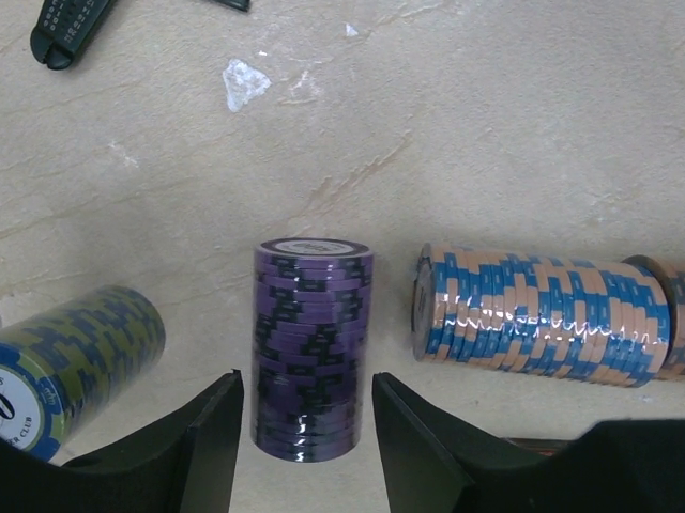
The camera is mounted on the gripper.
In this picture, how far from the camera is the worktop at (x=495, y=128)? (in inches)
~6.5 inches

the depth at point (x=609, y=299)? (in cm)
~13.8 centimetres

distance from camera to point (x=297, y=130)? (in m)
~0.168 metres

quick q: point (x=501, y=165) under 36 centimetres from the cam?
yes

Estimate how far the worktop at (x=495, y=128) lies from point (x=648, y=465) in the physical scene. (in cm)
~14.7 centimetres

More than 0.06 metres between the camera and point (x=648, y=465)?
no

